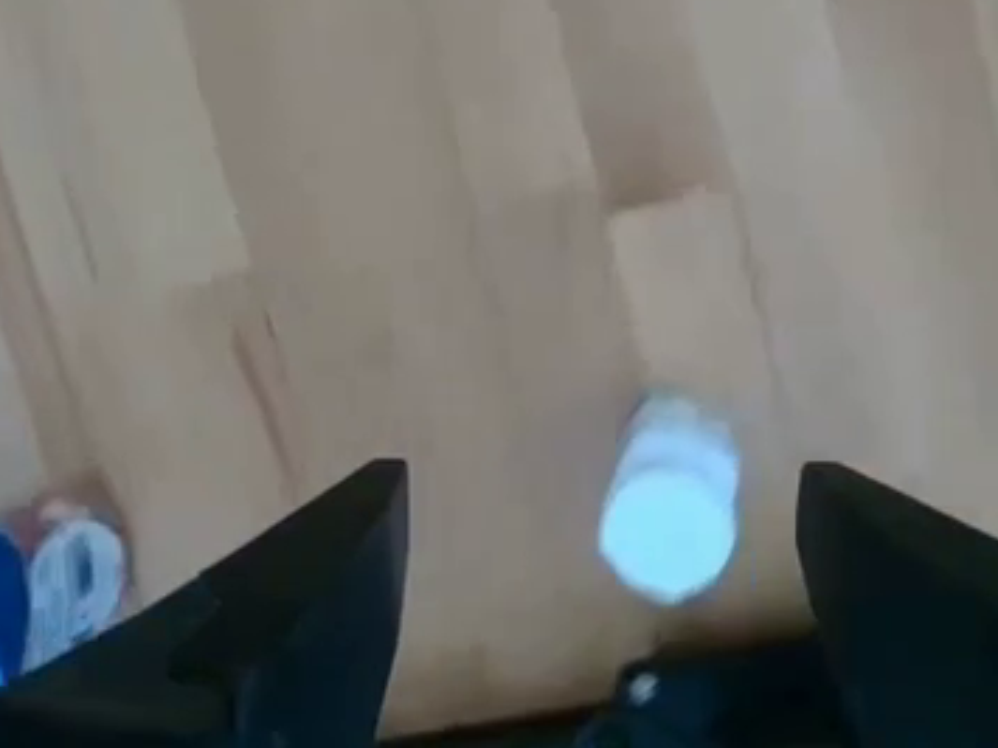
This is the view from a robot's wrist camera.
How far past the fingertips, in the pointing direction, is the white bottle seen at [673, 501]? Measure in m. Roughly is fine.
0.14 m
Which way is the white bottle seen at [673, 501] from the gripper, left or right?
right
